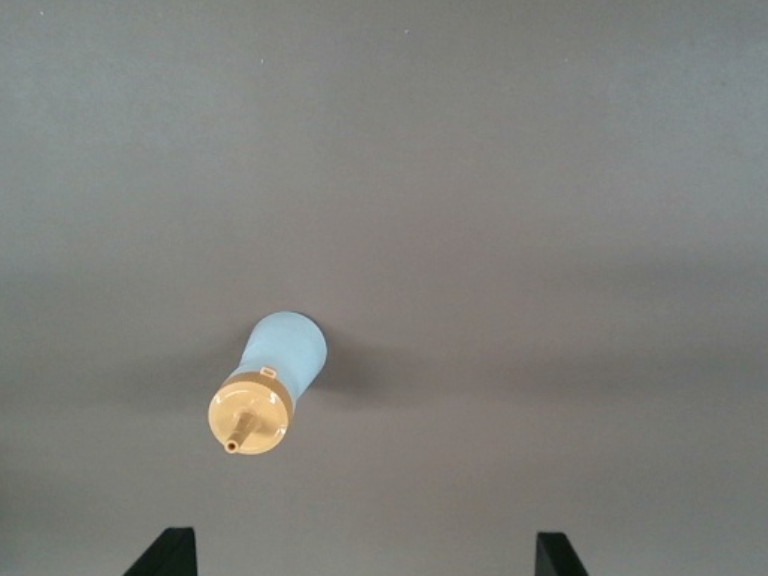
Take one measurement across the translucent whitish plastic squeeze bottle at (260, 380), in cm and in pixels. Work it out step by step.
Physical span ≈ 4.7 cm
Edges: (238, 367), (296, 401)
Span in the image = √((296 − 238)² + (401 − 367)²) = 67 px
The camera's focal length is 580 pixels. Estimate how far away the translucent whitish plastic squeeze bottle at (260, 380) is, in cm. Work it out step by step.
Depth = focal length × physical span ÷ span in the image = 580 × 4.7 ÷ 67 = 40.7 cm
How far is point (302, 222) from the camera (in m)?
0.50
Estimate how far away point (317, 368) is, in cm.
50.9
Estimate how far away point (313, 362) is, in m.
0.48
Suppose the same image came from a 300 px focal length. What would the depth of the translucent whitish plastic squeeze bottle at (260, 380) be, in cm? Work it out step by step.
Depth = focal length × physical span ÷ span in the image = 300 × 4.7 ÷ 67 = 21.0 cm
